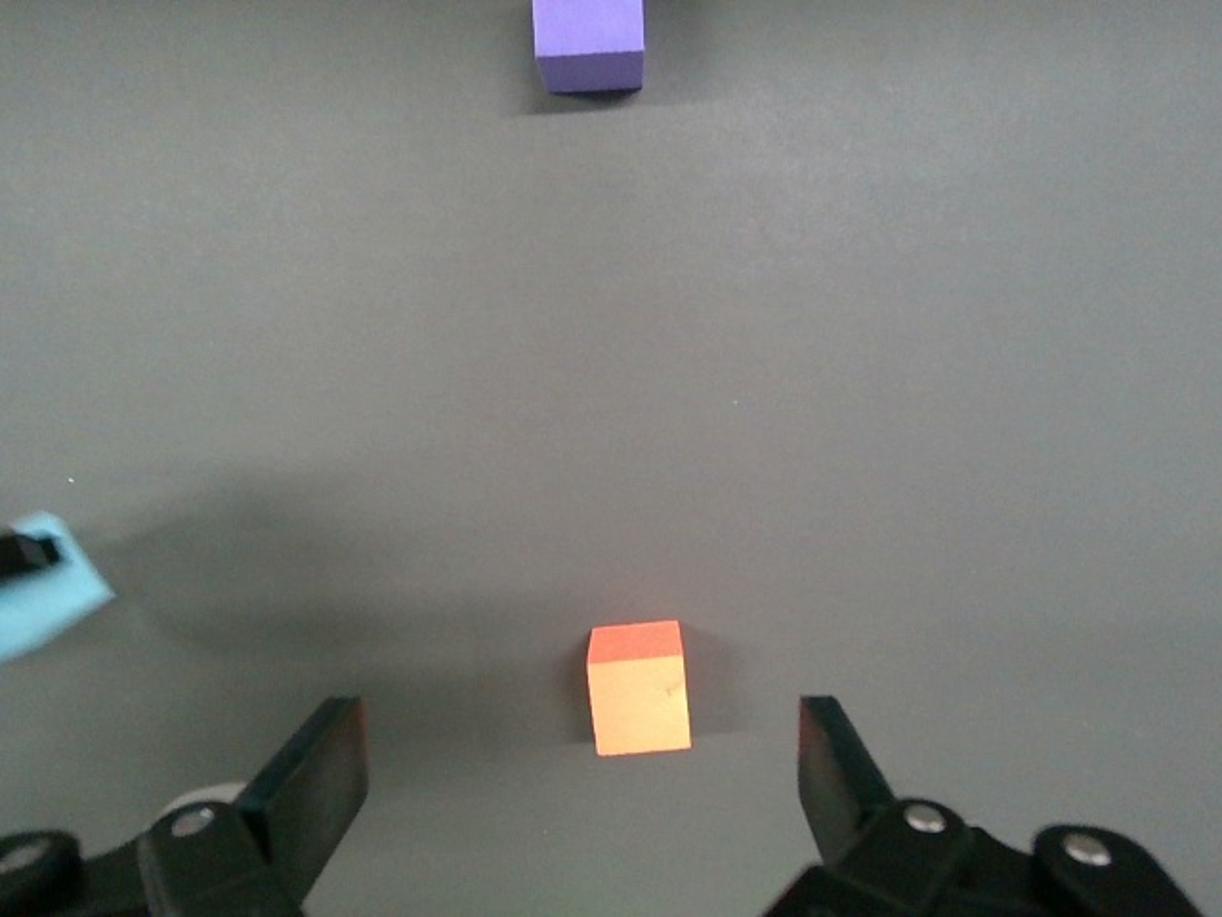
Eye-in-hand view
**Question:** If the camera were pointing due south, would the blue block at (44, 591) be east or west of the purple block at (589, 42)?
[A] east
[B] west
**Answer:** A

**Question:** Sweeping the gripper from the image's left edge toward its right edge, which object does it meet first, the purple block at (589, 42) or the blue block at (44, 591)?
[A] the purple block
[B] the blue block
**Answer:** B

